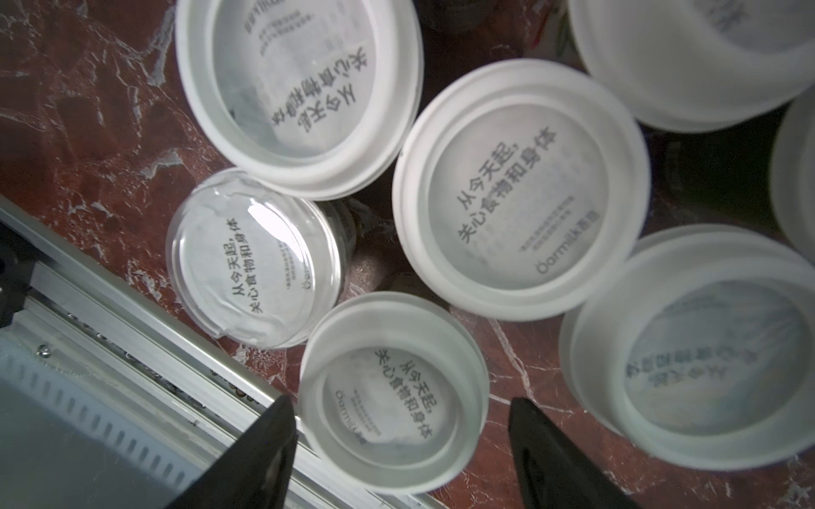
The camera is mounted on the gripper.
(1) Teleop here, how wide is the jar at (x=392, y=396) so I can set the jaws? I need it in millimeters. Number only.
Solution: 68
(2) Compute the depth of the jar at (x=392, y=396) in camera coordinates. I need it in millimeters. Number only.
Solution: 101
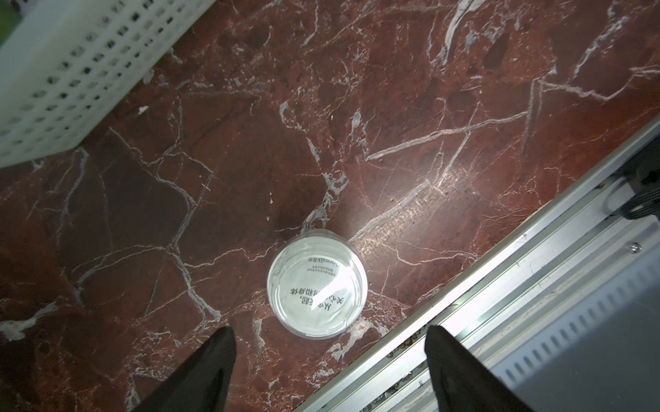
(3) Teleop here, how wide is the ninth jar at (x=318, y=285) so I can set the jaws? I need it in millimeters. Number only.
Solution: 71
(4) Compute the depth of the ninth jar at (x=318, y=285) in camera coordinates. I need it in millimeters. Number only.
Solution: 167
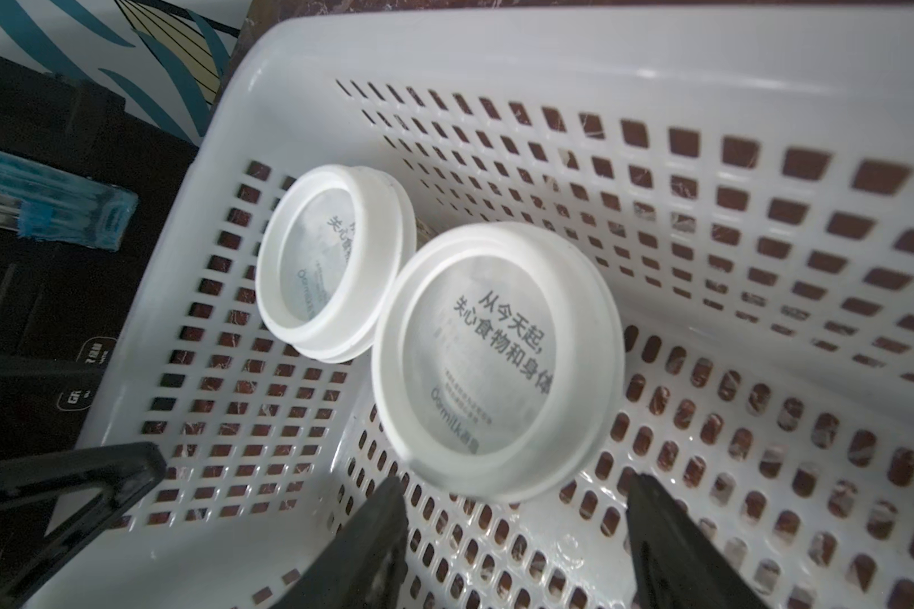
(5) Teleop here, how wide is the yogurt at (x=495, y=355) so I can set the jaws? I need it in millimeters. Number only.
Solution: 70
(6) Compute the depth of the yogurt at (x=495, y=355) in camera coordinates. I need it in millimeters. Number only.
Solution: 102
